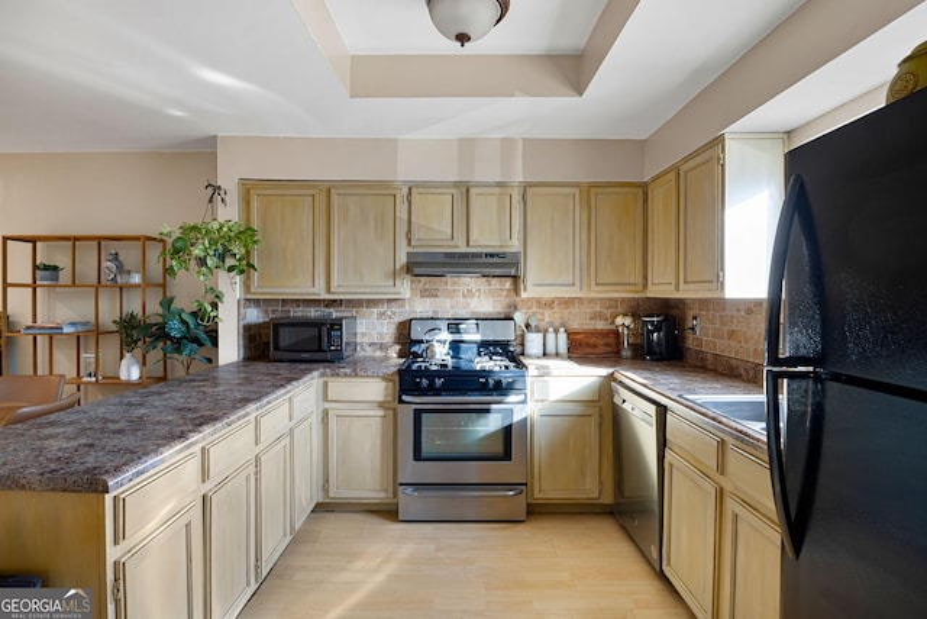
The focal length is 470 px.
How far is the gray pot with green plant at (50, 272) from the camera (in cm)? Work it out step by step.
Edges: (35, 269), (62, 269)
Actual size ≈ 19.7 cm
Size in the image = 62 − 35 = 27 px
Distance = focal length × actual size ÷ size in the image = 470 × 19.7 ÷ 27 = 342.9 cm
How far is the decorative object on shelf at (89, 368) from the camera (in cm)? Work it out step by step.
Edges: (88, 351), (89, 381)
Actual size ≈ 21.8 cm
Size in the image = √((89 − 88)² + (381 − 351)²) = 30 px
Distance = focal length × actual size ÷ size in the image = 470 × 21.8 ÷ 30 = 341.5 cm
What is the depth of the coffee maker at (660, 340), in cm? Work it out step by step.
Edges: (660, 314), (660, 361)
Actual size ≈ 32.3 cm
Size in the image = 361 − 314 = 47 px
Distance = focal length × actual size ÷ size in the image = 470 × 32.3 ÷ 47 = 323.0 cm
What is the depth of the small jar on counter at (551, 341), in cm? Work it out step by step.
Edges: (550, 326), (550, 356)
Actual size ≈ 21.9 cm
Size in the image = 356 − 326 = 30 px
Distance = focal length × actual size ÷ size in the image = 470 × 21.9 ÷ 30 = 343.1 cm
